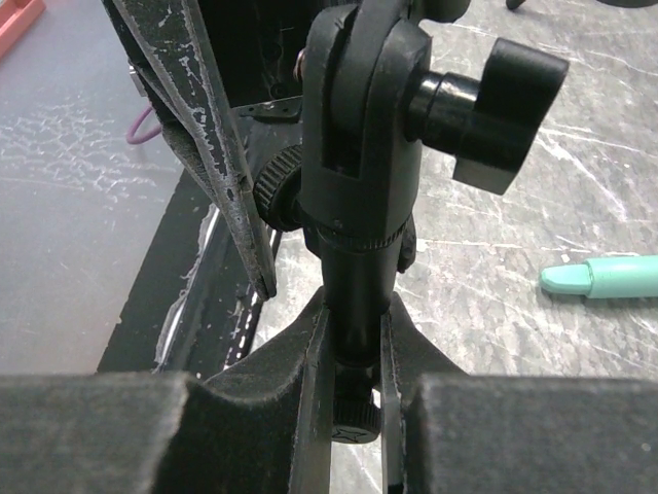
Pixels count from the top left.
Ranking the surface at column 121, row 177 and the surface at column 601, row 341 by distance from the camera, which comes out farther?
the surface at column 121, row 177
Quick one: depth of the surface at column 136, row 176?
around 19.5 inches
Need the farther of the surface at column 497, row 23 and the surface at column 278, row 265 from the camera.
the surface at column 497, row 23
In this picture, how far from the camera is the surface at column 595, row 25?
around 20.2 inches
